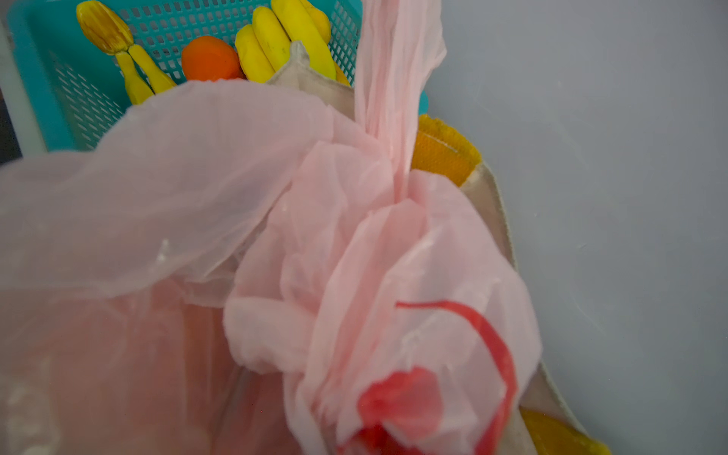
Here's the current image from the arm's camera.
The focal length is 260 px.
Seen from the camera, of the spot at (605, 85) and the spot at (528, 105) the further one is the spot at (528, 105).
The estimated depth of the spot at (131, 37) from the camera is 280 millimeters.
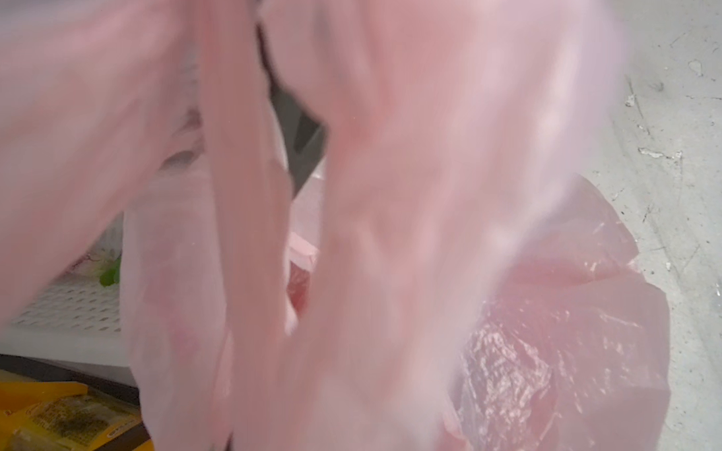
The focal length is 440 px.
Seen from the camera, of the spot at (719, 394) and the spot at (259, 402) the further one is the spot at (719, 394).
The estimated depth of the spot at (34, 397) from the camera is 301 millimeters.
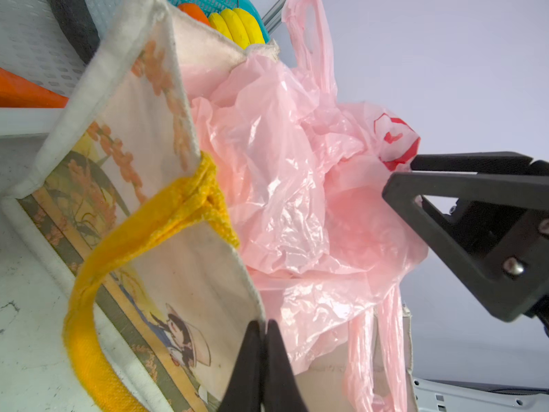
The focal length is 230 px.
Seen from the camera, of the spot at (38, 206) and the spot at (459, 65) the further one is the spot at (459, 65).
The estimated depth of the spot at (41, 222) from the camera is 205 millimeters.
